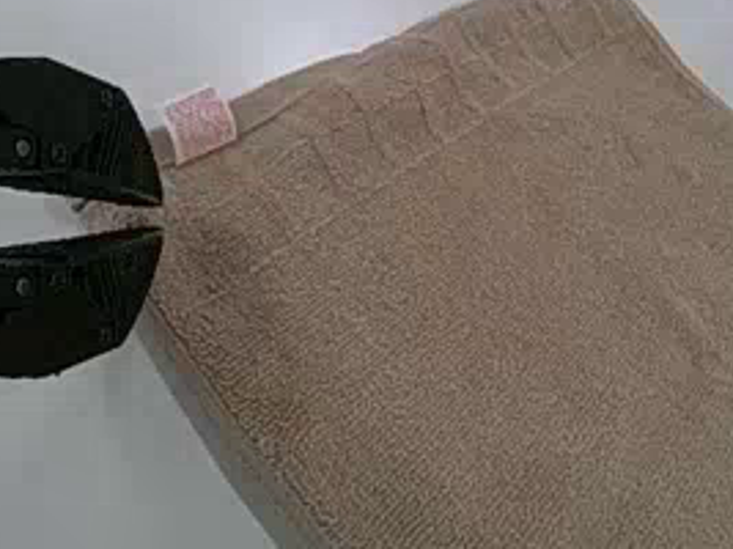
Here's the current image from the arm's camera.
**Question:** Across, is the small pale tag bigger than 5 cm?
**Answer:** no

